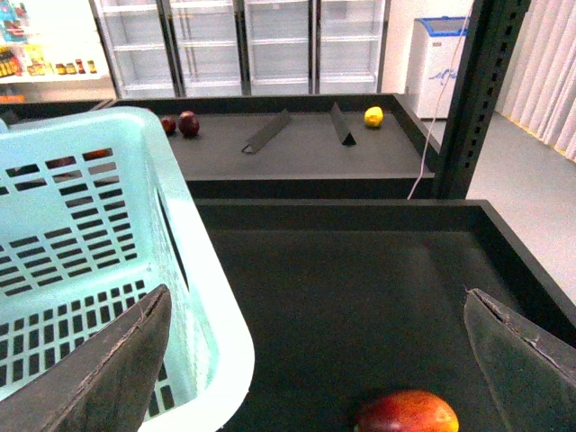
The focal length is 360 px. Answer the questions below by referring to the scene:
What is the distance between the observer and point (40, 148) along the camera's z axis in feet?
0.950

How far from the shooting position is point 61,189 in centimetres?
32.6

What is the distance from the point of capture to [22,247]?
331mm

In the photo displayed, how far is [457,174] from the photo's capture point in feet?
2.519

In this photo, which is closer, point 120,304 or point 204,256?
point 204,256

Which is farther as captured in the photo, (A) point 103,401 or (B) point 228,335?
(B) point 228,335

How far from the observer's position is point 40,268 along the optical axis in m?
0.352

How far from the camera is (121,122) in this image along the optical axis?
0.304 meters

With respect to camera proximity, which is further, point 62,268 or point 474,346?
point 62,268

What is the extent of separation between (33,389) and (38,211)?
0.318 meters

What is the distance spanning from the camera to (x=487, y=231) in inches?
28.47

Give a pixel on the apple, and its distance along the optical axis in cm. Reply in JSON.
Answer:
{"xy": [405, 416], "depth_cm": 41.2}

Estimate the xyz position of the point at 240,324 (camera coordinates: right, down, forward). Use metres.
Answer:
(-0.023, 0.052, 0.178)

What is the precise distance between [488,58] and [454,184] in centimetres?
26.1

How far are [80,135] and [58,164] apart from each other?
4.2 centimetres

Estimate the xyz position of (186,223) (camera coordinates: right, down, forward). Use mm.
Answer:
(-62, 2, 218)

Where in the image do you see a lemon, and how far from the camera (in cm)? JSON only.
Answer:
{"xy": [373, 117], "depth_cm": 130.3}

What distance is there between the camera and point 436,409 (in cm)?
41.6

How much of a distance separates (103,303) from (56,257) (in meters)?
0.070

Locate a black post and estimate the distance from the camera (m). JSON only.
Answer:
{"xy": [468, 100], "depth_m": 0.697}

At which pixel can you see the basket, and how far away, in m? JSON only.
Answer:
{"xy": [99, 225], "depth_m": 0.357}
